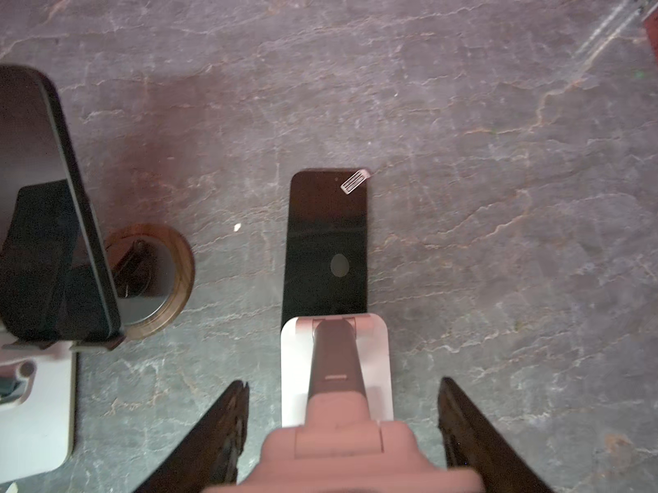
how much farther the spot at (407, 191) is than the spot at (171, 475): 20.0 centimetres
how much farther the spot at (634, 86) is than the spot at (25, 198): 13.0 centimetres
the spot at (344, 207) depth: 25.2 centimetres
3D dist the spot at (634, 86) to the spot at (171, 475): 47.6 centimetres
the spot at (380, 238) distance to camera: 25.3 centimetres
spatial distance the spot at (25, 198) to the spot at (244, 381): 17.5 centimetres
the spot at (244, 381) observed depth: 22.8 centimetres
